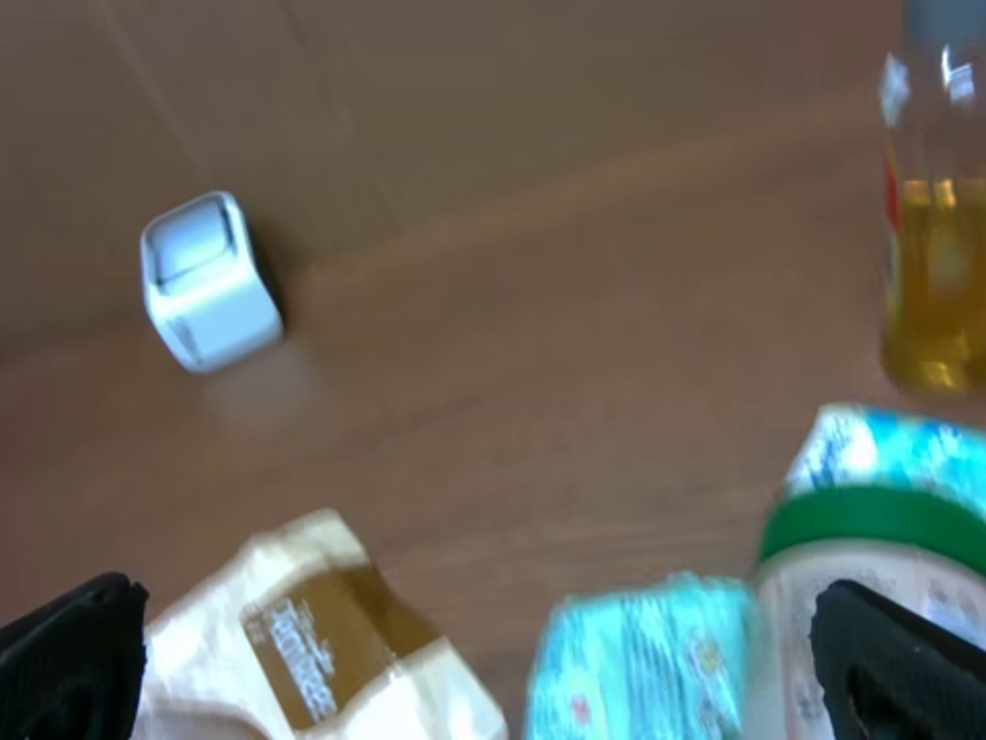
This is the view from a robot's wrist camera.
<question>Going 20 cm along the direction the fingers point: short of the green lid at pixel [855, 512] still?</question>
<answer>No.</answer>
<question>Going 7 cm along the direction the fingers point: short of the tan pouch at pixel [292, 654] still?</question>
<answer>Yes.</answer>
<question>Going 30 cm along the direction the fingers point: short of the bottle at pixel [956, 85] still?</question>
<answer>No.</answer>
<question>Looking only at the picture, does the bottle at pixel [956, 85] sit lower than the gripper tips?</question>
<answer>No.</answer>
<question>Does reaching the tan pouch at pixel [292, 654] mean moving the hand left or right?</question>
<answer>The answer is left.</answer>
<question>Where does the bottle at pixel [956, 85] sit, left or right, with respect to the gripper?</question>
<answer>Hmm, right.</answer>
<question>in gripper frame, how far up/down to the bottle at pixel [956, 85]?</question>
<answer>The up/down move of the end effector in its own frame that lines it up with the bottle at pixel [956, 85] is 6.5 cm up.</answer>
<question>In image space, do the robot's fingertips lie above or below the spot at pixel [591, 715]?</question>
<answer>In the photo, the robot's fingertips are above the spot at pixel [591, 715].</answer>
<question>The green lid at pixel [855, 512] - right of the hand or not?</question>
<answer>Yes.</answer>
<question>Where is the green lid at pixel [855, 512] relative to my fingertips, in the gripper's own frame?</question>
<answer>Move 9.9 cm right, 4.1 cm down and 7.8 cm forward.</answer>
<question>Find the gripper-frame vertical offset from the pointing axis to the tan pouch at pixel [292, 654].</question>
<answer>The TCP, moving up or down in the end effector's frame to center on the tan pouch at pixel [292, 654], needs to go 14.6 cm down.</answer>
